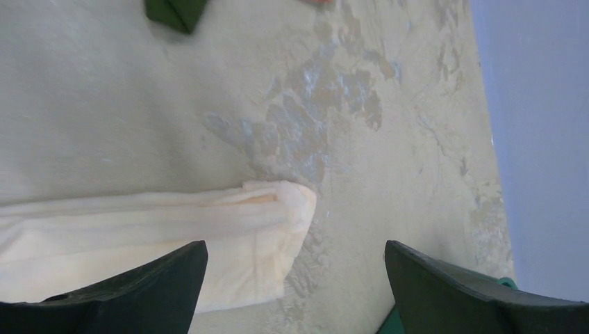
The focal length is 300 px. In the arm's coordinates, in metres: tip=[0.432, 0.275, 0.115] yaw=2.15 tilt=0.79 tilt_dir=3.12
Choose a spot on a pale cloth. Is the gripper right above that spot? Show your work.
Pale cloth: pixel (74, 241)
Going straight down, the gripper lands at: (229, 205)
Gap right in the picture ≈ -0.100 m
Gap up in the picture ≈ -0.012 m
Picture right, in the arm's axes = (cos(yaw), sin(yaw)) = (cos(2.15), sin(2.15)) = (-0.547, 0.837)
Picture up, in the arm's axes = (-sin(yaw), cos(yaw)) = (-0.837, -0.547)
Move = gap right × picture right + gap up × picture up = -0.100 × (-0.547, 0.837) + (-0.012) × (-0.837, -0.547) = (0.065, -0.077) m
Target = tip + move = (0.432, 0.275) + (0.065, -0.077) = (0.497, 0.198) m
Length of the move = √(0.065² + (-0.077)²) = 0.101 m
Lined up (within 0.02 m)? 0.101 ≥ 0.02, so no
